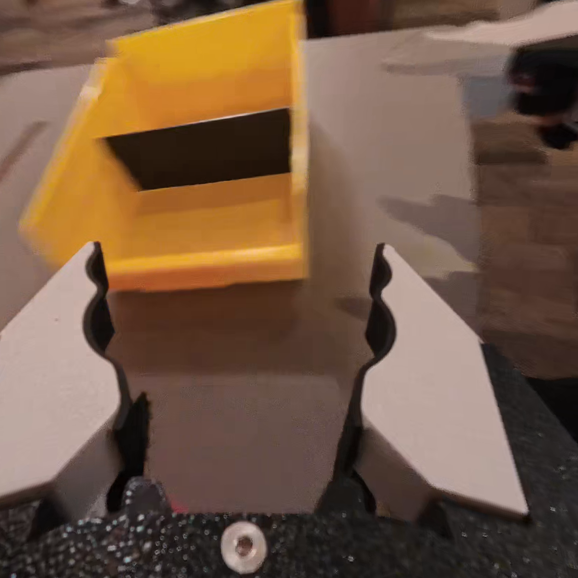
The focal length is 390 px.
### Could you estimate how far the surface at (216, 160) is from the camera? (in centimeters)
about 38.8 cm

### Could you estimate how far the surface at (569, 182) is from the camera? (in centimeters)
about 117.8 cm

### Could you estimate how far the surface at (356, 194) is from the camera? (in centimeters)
about 38.0 cm

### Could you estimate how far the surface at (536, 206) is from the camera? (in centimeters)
about 115.2 cm

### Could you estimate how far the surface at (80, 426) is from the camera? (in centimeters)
about 6.5 cm

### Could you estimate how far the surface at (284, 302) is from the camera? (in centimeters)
about 32.7 cm

